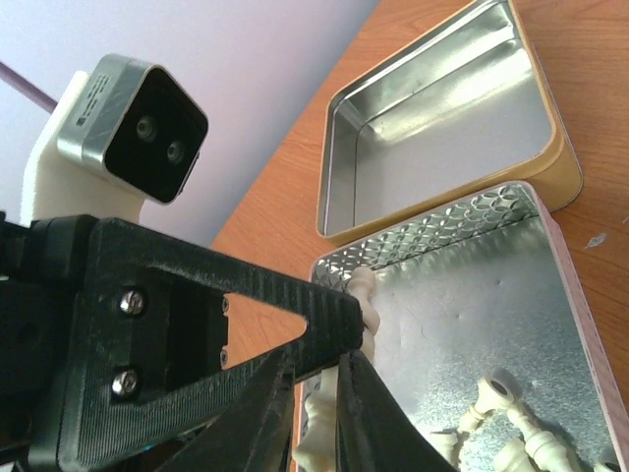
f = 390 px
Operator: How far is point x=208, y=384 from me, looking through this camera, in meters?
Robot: 0.098m
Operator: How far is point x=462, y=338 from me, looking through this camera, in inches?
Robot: 9.9in
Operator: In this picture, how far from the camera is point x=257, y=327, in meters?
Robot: 0.408m
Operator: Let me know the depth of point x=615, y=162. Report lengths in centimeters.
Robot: 23.7cm
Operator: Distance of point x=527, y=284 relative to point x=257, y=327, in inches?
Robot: 10.4in
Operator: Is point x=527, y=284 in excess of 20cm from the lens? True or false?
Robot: True
